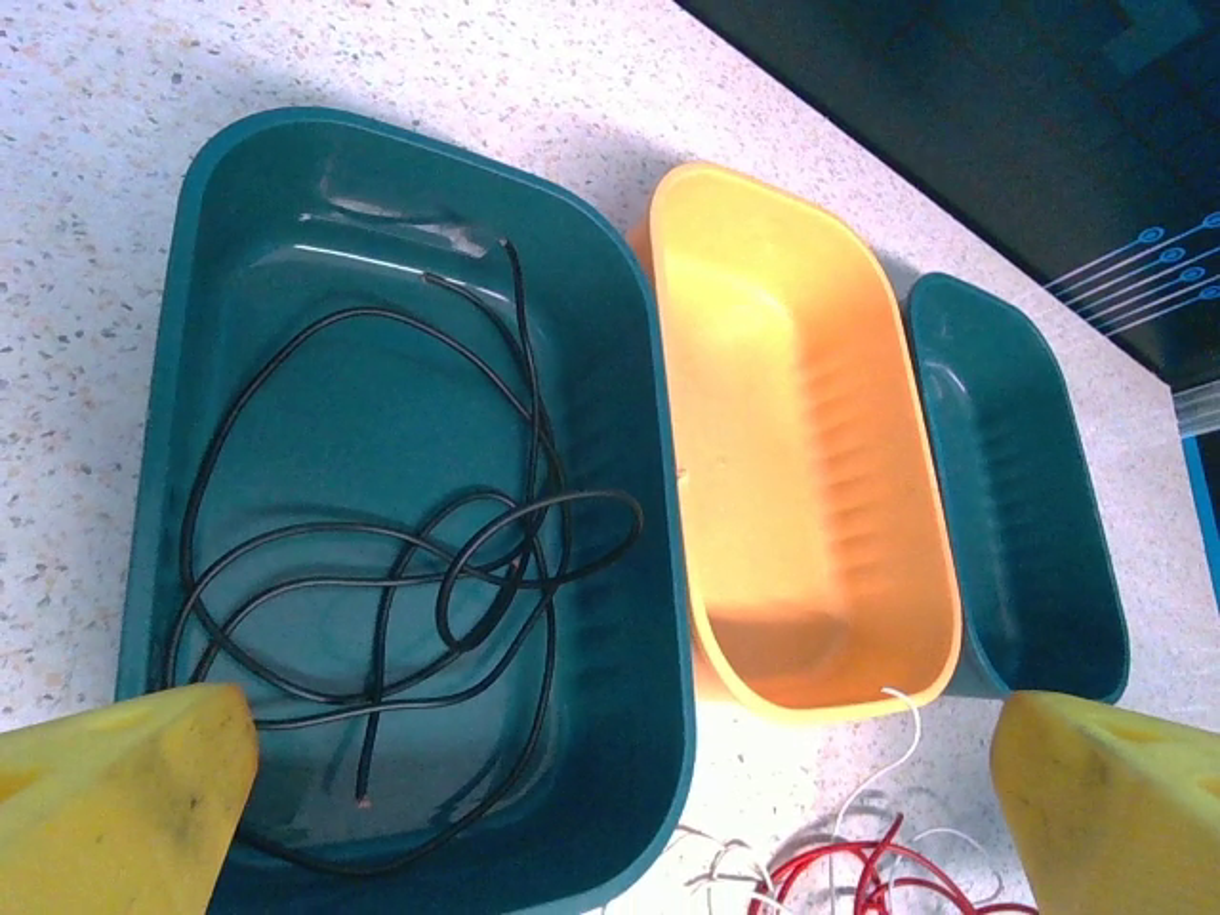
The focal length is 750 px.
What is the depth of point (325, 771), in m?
0.236
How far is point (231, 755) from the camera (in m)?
0.090
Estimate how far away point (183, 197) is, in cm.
20.2
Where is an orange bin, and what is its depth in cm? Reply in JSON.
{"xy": [820, 563], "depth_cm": 39.1}
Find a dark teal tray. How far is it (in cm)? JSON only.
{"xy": [311, 208], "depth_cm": 26.5}
